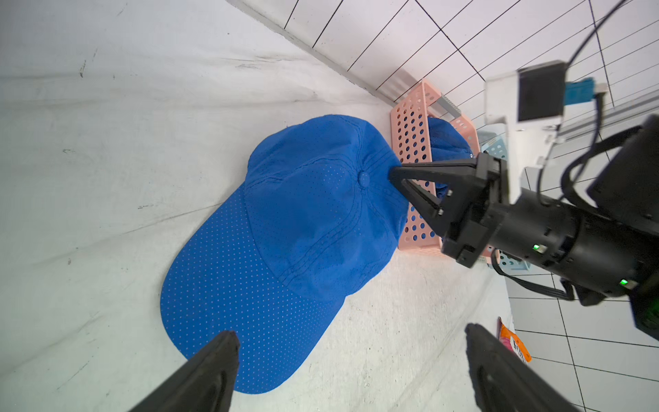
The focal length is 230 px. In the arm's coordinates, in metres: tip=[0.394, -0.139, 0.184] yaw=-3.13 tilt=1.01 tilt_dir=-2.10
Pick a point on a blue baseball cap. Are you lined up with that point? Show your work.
Blue baseball cap: pixel (248, 290)
Going straight down, the gripper lands at: (232, 315)
Error right in the picture ≈ 0.011 m
Error up in the picture ≈ 0.020 m
Picture right, in the arm's axes = (cos(yaw), sin(yaw)) = (cos(-3.13), sin(-3.13)) = (-1.000, -0.012)
Picture up, in the arm's axes = (-sin(yaw), cos(yaw)) = (0.012, -1.000)
Move = error right × picture right + error up × picture up = 0.011 × (-1.000, -0.012) + 0.020 × (0.012, -1.000) = (-0.011, -0.020) m
Goal = tip + move = (0.394, -0.139) + (-0.011, -0.020) = (0.383, -0.159) m
Distance to move = √((-0.011)² + (-0.020)²) = 0.023 m
Lined up (within 0.02 m)? 0.023 ≥ 0.02, so no
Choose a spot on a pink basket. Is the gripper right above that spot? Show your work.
Pink basket: pixel (410, 140)
Going straight down, the gripper lands at: (232, 315)
Error right in the picture ≈ 0.244 m
Error up in the picture ≈ 0.253 m
Picture right, in the arm's axes = (cos(yaw), sin(yaw)) = (cos(-3.13), sin(-3.13)) = (-1.000, -0.012)
Picture up, in the arm's axes = (-sin(yaw), cos(yaw)) = (0.012, -1.000)
Move = error right × picture right + error up × picture up = 0.244 × (-1.000, -0.012) + 0.253 × (0.012, -1.000) = (-0.241, -0.256) m
Goal = tip + move = (0.394, -0.139) + (-0.241, -0.256) = (0.153, -0.395) m
Distance to move = √((-0.241)² + (-0.256)²) = 0.352 m
Lined up (within 0.02 m)? 0.352 ≥ 0.02, so no
